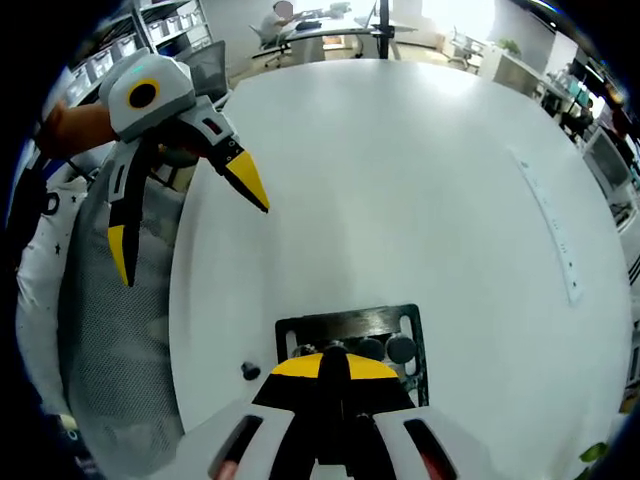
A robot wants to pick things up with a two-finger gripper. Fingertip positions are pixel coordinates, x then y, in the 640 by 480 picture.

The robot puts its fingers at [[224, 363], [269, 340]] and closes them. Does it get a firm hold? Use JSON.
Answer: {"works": false, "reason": "misses"}

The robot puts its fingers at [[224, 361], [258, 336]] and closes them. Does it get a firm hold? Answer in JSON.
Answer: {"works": false, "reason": "misses"}

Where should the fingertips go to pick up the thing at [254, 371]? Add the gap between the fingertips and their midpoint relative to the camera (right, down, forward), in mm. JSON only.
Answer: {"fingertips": [[237, 389], [267, 348]], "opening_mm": 61, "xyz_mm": [-79, 117, 180]}

